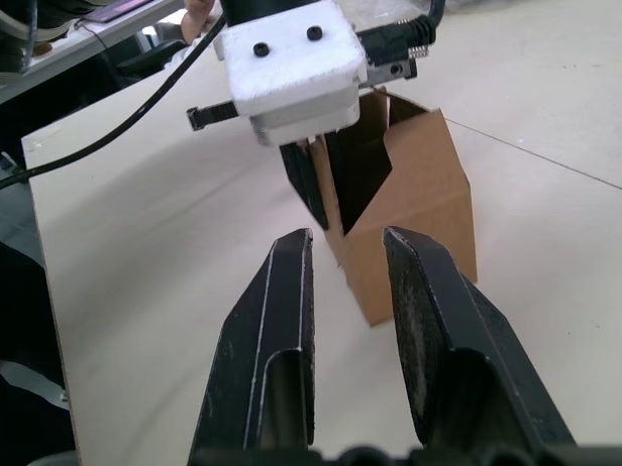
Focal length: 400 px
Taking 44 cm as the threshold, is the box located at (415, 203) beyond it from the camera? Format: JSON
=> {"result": false}
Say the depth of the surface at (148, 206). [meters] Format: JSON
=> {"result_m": 0.39}
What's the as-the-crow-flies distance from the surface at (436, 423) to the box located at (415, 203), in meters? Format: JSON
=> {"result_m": 0.13}
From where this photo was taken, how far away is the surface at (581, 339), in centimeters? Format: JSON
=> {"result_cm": 21}
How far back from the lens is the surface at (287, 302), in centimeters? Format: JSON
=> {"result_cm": 7}
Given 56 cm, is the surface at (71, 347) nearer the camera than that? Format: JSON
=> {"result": true}
